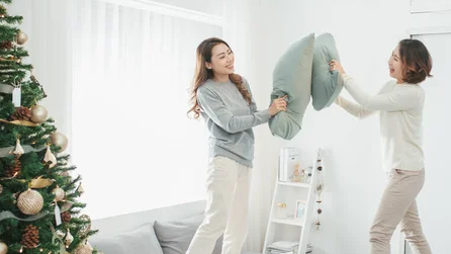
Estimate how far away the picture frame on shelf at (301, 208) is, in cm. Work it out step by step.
Endpoints: (301, 200), (299, 218)
Real size ~ 14.1 cm
Size in pixels = sqrt((301 - 299)**2 + (218 - 200)**2) = 18 px
Focal length ~ 550 px
Distance from the camera = focal length * real size / size in pixels = 550 * 14.1 / 18 = 430.8 cm
